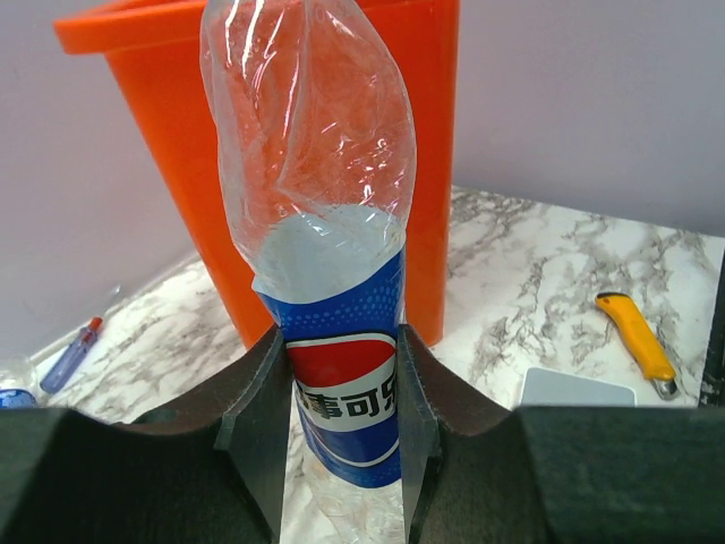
Between the spot at pixel (505, 101) and the spot at pixel (577, 319), the greater distance from the camera belongs to the spot at pixel (505, 101).
Between the spot at pixel (454, 401) and the spot at pixel (421, 99), the greater distance from the camera belongs to the spot at pixel (421, 99).
From the lens, the spot at pixel (103, 338) is about 61.6 centimetres away.
Seen from the camera, the spot at pixel (141, 334) lies at a depth of 61.3 centimetres.
The camera sees the spot at pixel (666, 255) at a depth of 61.2 centimetres.
